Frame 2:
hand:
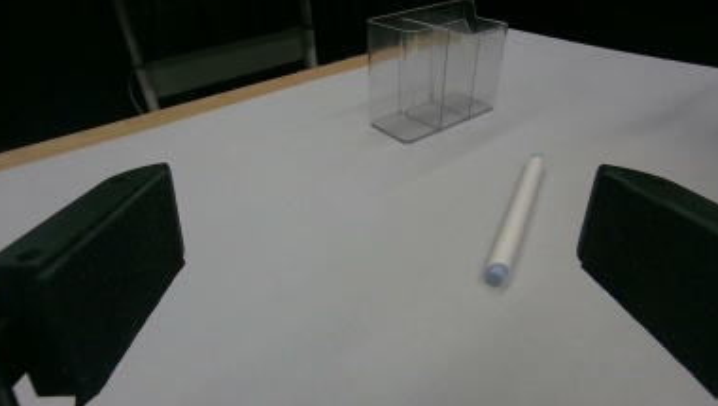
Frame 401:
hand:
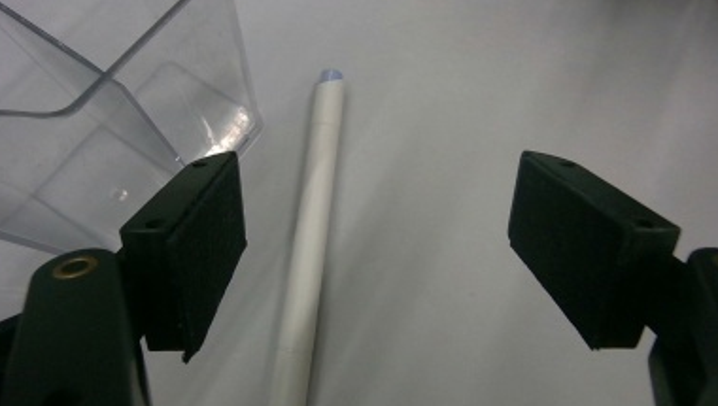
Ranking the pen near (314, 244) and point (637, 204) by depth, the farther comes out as the pen near (314, 244).
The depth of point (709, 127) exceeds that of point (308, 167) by 3.3 centimetres.
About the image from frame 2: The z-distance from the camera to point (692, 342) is 6.6 centimetres.
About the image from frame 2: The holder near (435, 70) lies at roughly 36.8 centimetres from the camera.
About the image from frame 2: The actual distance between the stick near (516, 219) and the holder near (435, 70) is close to 16.5 centimetres.
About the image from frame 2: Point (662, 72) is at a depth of 50.8 centimetres.
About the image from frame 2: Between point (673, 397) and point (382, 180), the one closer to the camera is point (673, 397).
